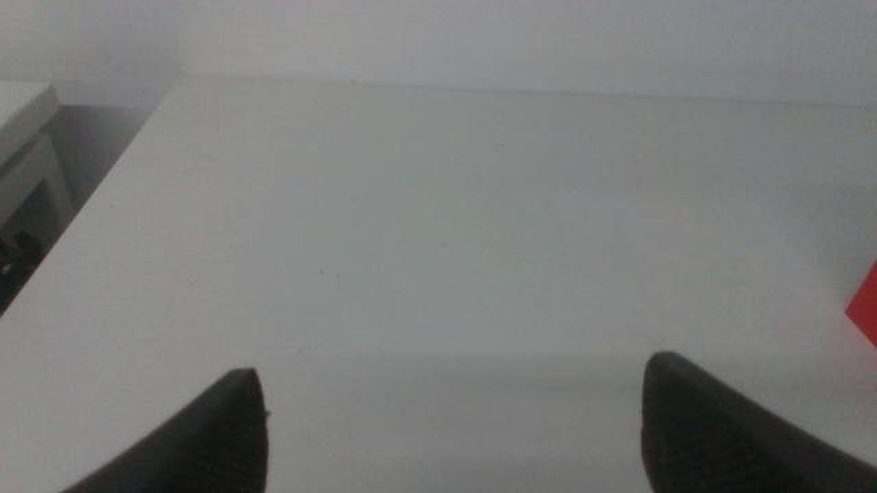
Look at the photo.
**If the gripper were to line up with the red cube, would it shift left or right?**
That's right.

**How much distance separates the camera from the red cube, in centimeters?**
The red cube sits about 34 cm away.

